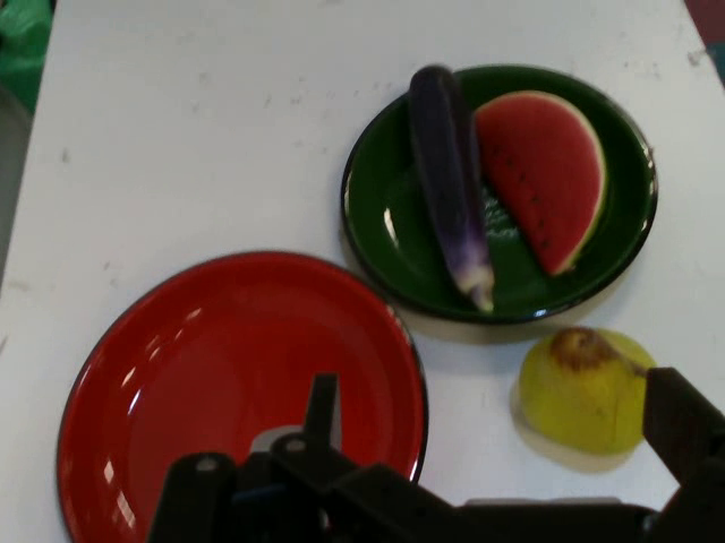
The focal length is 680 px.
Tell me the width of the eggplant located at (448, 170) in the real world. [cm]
4.2 centimetres
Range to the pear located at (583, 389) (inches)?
I'd say 14.6 inches.
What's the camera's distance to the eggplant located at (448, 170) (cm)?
I'd say 49.3 centimetres.
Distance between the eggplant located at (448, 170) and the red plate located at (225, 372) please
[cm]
~21.6 centimetres
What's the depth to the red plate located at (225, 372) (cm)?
Roughly 49.1 centimetres.
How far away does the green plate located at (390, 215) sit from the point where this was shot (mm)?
Maybe 531 millimetres.
